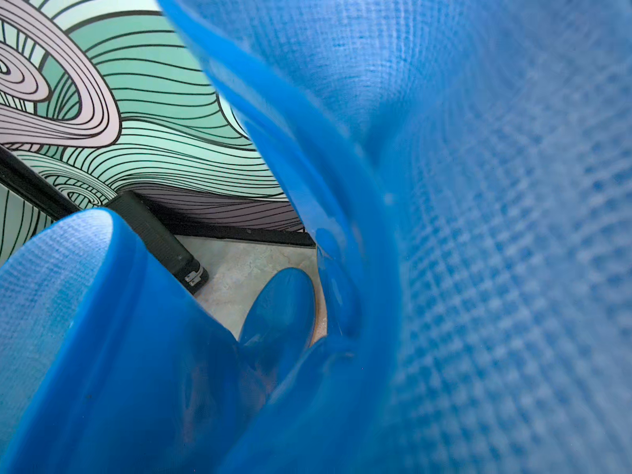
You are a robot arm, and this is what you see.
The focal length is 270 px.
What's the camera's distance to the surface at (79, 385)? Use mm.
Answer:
90mm.
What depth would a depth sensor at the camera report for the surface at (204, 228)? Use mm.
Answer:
484mm.
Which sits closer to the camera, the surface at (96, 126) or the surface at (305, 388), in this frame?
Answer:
The surface at (305, 388).
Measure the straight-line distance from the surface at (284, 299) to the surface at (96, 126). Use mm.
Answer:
330mm.
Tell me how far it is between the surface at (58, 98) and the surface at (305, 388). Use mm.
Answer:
448mm.
